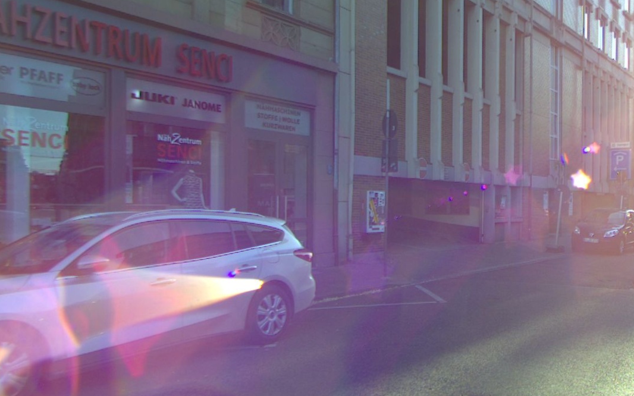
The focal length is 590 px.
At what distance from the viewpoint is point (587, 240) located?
1878 cm

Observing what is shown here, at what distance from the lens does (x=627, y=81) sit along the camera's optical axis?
107 feet

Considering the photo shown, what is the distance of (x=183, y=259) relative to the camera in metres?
5.93

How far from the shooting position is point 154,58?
10.7m

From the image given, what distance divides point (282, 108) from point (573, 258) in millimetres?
9067

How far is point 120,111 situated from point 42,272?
5.64m

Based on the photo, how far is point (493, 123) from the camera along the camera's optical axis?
2024 centimetres

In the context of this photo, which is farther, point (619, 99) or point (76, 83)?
point (619, 99)

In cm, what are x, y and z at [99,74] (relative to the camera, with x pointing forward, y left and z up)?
(1024, 346, 192)

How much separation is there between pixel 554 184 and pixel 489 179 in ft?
17.9

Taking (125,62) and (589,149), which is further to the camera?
(589,149)

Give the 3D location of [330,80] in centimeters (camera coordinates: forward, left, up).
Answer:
(1395, -35, 265)

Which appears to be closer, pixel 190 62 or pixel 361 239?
pixel 190 62

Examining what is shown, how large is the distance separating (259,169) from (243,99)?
345 centimetres

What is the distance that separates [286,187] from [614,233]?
436 inches

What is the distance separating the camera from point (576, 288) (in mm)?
9833

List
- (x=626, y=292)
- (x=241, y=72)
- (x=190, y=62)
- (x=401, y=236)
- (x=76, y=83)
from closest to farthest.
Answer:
1. (x=626, y=292)
2. (x=76, y=83)
3. (x=190, y=62)
4. (x=241, y=72)
5. (x=401, y=236)

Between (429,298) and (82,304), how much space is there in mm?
5495

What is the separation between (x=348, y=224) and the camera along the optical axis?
14447 millimetres

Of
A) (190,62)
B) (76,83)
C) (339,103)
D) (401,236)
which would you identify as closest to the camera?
(76,83)

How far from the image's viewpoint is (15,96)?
364 inches

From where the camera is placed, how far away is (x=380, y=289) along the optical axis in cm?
1081

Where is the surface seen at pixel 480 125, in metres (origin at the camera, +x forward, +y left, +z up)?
(19.20, -5.48, 2.34)
